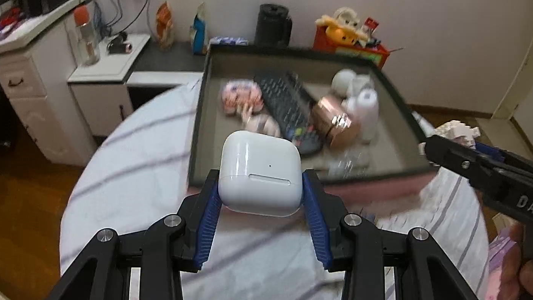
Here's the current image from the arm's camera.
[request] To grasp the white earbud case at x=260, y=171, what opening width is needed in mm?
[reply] My estimate is 41 mm.
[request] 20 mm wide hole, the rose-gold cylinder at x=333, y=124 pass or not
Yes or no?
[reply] No.
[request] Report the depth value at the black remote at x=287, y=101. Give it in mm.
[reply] 314 mm or so.
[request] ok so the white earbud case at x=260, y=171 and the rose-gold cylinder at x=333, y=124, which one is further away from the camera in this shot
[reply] The farther one is the rose-gold cylinder.
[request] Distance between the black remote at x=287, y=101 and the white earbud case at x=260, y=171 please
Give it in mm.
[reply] Straight line: 210 mm.
